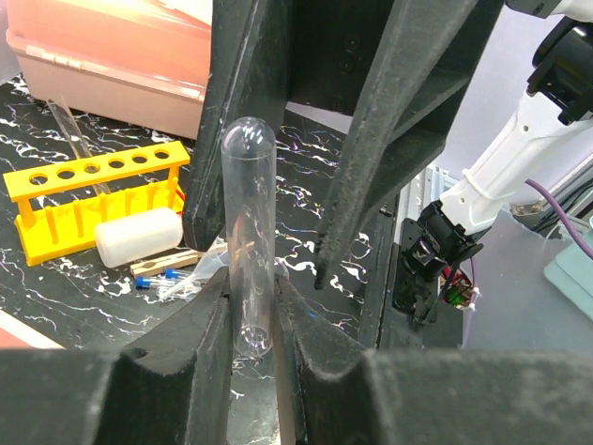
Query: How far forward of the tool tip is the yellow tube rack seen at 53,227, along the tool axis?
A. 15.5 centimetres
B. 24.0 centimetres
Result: B
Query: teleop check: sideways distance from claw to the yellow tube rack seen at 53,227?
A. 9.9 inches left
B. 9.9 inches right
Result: A
